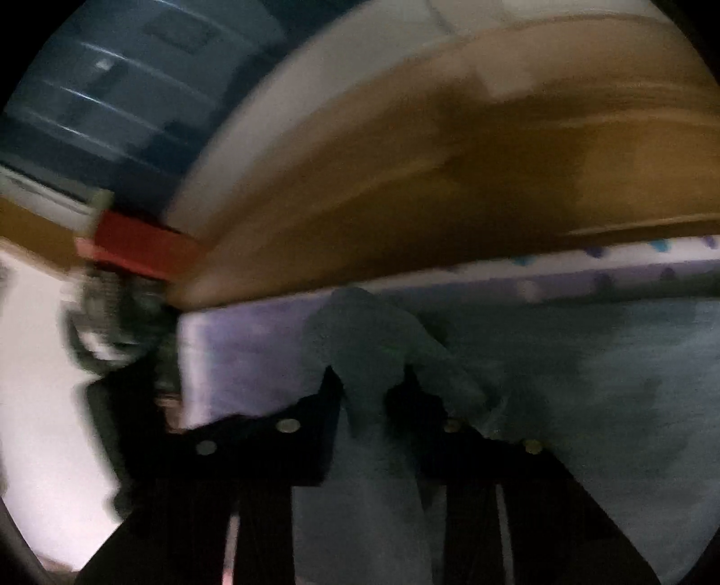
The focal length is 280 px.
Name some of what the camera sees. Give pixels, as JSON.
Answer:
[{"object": "cloth", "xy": [369, 351]}, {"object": "red box", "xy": [135, 243]}]

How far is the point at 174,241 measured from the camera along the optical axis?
348 mm
